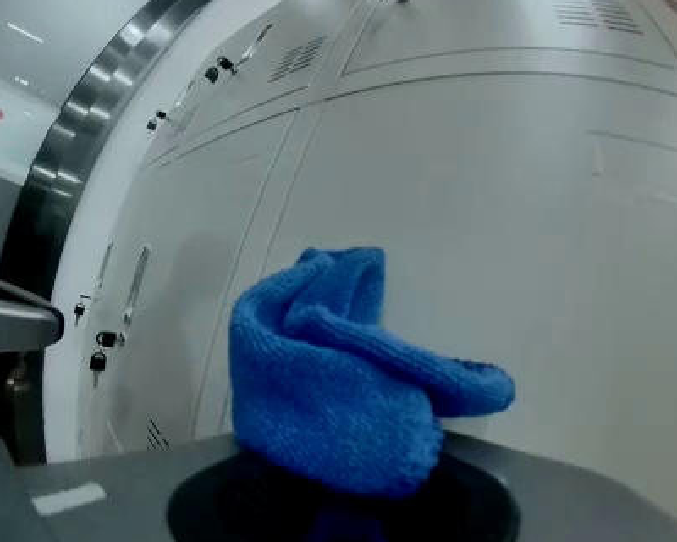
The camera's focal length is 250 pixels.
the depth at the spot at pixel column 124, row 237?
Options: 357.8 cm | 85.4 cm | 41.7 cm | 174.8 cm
41.7 cm
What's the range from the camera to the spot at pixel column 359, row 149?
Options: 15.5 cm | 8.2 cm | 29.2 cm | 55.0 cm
15.5 cm
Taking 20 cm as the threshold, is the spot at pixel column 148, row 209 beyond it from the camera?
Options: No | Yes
Yes
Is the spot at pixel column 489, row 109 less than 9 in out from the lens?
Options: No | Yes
Yes
